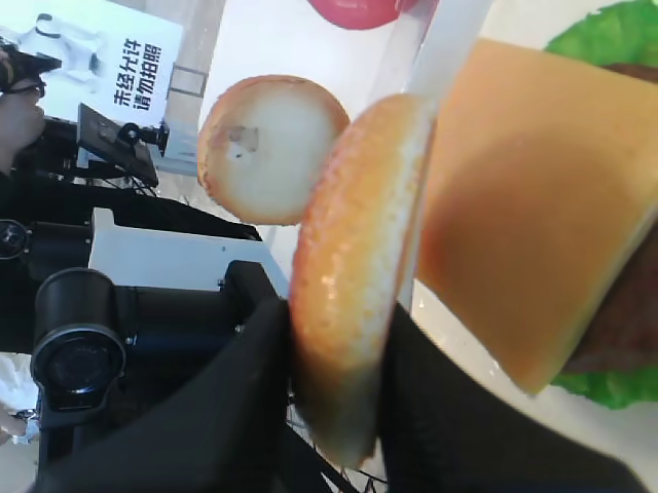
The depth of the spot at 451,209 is 6.7 in.
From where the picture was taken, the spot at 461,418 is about 2.7 in away.
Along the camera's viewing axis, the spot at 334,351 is 3.9 in out.
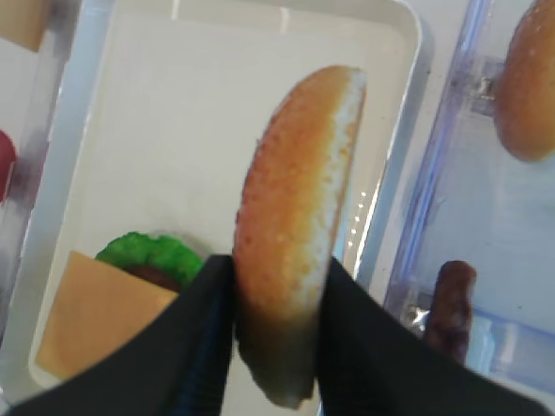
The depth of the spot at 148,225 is 13.9 in.
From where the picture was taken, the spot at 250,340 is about 4.4 in away.
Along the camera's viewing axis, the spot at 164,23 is 13.7 in out.
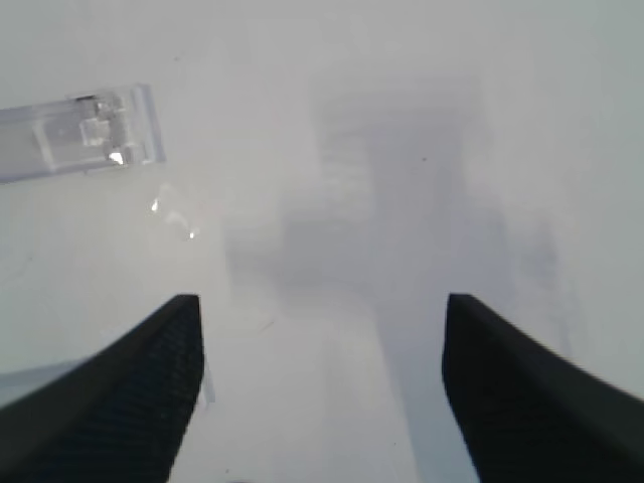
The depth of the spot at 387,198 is 9.8 in.
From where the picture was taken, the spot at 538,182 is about 10.1 in away.
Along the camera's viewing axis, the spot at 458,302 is 4.4 in out.
